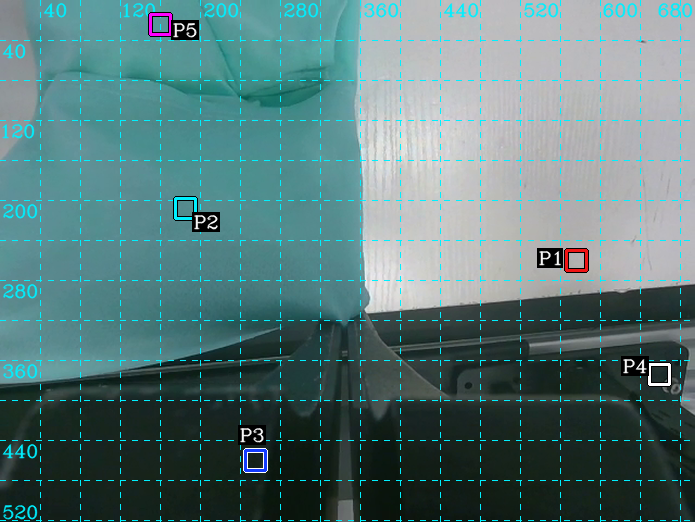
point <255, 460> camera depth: 32 mm
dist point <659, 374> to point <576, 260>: 137 mm
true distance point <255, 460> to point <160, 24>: 249 mm
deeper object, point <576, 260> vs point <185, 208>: point <576, 260>
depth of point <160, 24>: 218 mm
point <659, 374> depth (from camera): 359 mm
